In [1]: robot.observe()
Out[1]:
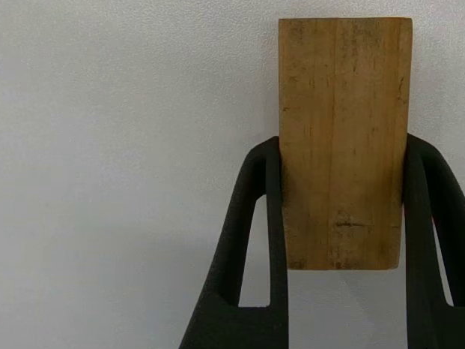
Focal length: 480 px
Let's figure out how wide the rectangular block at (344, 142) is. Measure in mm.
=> 32
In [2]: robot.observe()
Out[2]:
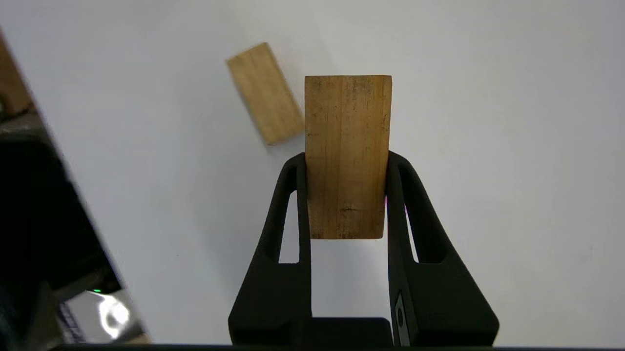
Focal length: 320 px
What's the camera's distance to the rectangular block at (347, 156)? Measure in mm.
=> 124
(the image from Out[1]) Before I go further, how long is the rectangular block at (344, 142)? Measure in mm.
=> 65
